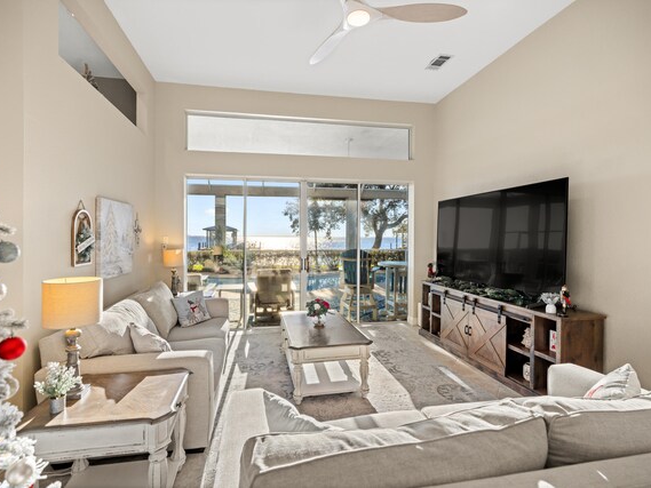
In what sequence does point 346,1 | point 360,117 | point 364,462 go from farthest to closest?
point 360,117 > point 346,1 > point 364,462

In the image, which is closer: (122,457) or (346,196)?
(122,457)

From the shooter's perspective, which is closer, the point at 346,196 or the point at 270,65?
the point at 270,65

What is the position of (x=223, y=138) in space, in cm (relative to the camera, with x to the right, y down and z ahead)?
(-151, -156, 505)

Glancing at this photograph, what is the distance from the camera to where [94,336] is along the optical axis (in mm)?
2096

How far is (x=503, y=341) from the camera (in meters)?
3.38

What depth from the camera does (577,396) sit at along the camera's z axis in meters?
1.77

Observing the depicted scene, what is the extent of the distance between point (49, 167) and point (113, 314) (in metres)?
1.06

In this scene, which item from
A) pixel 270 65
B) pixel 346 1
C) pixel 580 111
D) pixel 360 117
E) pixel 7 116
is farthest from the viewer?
pixel 360 117

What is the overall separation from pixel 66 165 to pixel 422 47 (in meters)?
3.72

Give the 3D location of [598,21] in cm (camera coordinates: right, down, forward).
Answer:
(234, -192, 304)

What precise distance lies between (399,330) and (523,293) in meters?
2.01

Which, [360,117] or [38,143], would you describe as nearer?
[38,143]

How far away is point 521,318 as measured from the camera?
3.22m

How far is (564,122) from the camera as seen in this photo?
3.38 m

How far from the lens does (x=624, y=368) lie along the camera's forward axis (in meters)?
1.54

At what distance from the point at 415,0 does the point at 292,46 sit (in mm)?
1377

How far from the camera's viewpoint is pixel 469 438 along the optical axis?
0.92 meters

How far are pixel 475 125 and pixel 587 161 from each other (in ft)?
5.84

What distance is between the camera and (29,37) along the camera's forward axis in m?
1.94

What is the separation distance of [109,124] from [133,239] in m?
1.23

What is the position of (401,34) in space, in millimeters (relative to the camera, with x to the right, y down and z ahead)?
(794, -2219, 3681)

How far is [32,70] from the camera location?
1981mm
